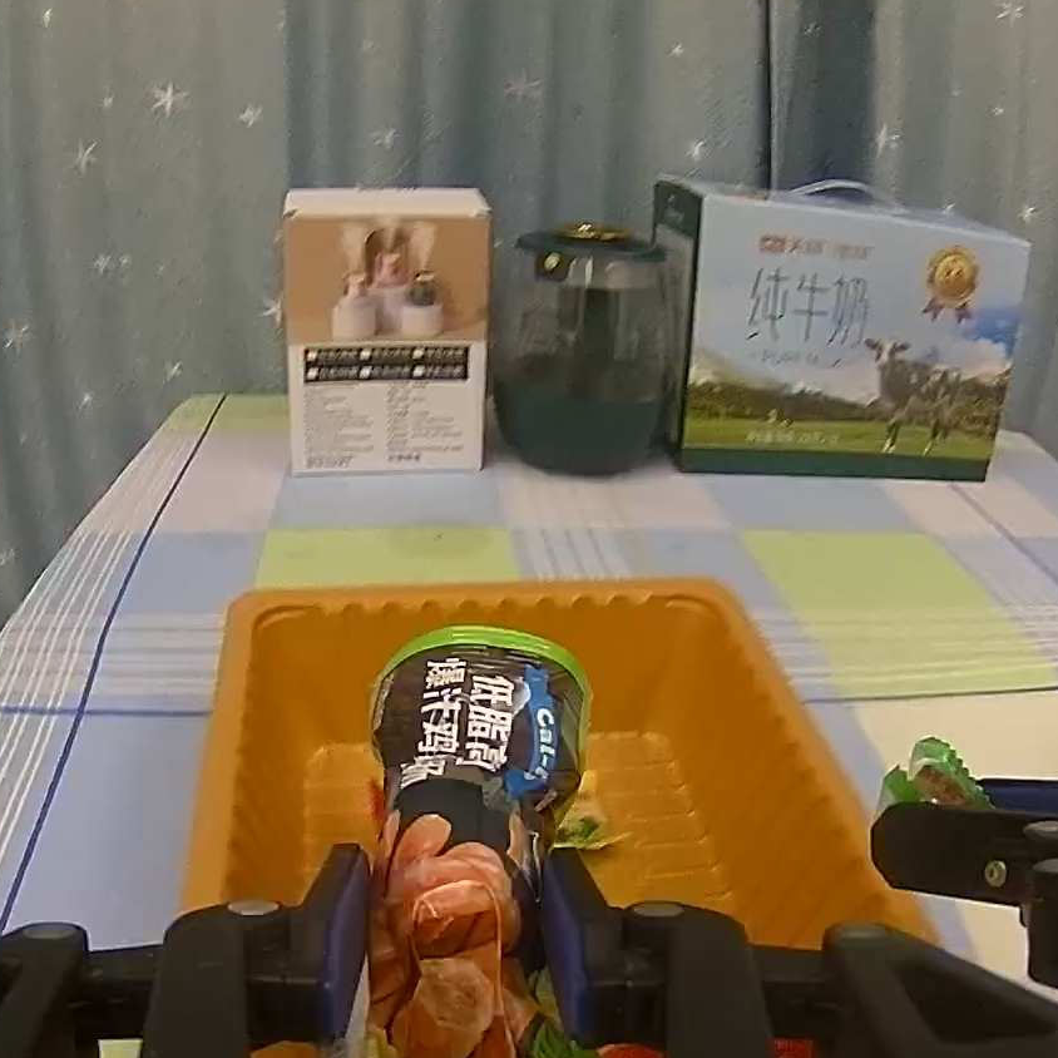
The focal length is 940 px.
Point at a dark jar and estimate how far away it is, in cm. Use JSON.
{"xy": [586, 362], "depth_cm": 61.5}
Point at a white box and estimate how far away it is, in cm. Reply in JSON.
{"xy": [387, 331], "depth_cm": 59.6}
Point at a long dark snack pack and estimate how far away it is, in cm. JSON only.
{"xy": [473, 801], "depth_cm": 15.4}
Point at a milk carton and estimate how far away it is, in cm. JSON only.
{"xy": [849, 331], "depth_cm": 61.2}
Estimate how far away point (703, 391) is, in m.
0.631
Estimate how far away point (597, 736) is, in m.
0.417
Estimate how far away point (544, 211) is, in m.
0.818
